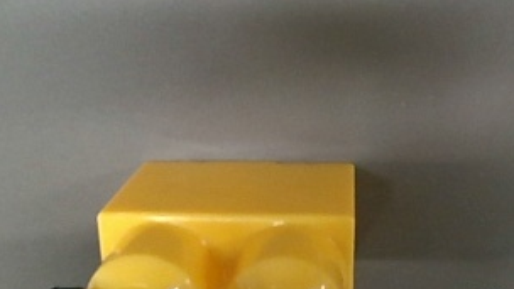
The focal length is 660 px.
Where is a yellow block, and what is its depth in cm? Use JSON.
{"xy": [240, 245], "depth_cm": 15.6}
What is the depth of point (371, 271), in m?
0.20
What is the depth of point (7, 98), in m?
0.19
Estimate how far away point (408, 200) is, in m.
0.19
